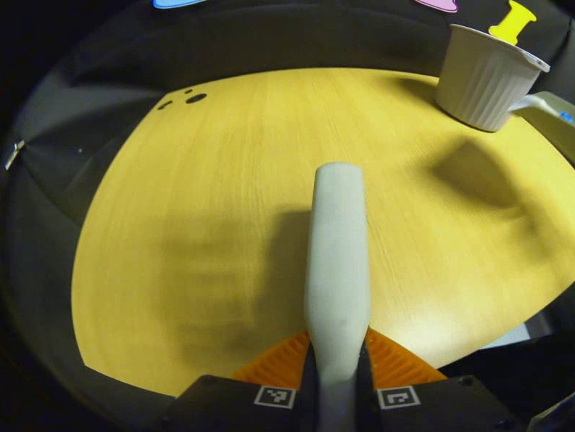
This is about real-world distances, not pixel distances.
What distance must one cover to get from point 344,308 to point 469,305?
0.142 meters

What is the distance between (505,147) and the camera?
0.854 feet

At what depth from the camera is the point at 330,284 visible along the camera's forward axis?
11.0cm

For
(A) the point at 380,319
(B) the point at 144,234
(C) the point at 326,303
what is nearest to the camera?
(C) the point at 326,303

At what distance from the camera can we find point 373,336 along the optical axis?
0.114 metres

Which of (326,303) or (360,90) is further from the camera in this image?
(360,90)

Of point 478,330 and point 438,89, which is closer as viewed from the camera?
point 478,330

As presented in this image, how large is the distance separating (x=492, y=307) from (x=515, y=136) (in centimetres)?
44.2

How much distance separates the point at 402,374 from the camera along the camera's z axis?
0.238 ft

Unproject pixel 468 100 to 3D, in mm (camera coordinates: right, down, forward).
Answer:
(294, -237, 260)

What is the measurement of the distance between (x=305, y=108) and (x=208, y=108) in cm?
19.8

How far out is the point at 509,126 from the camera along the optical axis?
30.2cm

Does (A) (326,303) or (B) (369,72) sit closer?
(A) (326,303)

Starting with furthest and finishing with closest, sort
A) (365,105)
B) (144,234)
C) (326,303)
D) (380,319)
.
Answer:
(365,105), (144,234), (380,319), (326,303)

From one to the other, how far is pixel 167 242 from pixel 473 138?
47.4 centimetres

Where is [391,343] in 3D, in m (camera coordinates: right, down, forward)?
(0.056, 0.083, 0.104)

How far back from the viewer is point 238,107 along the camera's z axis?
37.7 centimetres

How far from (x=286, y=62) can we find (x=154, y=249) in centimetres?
55.3

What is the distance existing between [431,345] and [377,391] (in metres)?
0.113

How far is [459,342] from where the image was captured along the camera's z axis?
0.126m

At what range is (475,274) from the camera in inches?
6.23

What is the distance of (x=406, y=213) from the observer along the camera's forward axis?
20.9 cm

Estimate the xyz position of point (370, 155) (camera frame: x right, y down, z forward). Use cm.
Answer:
(9.8, -8.5, 26.2)
